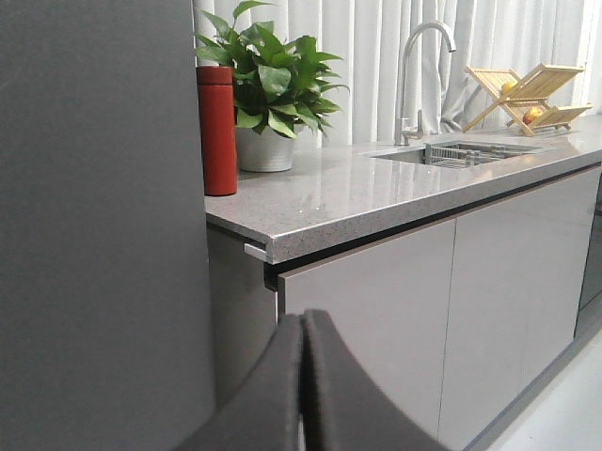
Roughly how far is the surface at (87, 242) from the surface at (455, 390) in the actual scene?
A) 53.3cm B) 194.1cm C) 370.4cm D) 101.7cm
D)
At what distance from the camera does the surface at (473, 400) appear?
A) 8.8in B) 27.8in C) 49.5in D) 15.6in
C)
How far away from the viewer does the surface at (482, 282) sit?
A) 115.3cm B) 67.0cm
A)
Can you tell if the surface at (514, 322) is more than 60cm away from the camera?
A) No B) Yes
B)
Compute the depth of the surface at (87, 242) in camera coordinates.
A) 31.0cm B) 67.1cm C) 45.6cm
C)
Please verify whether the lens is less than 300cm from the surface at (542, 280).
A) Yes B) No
A)
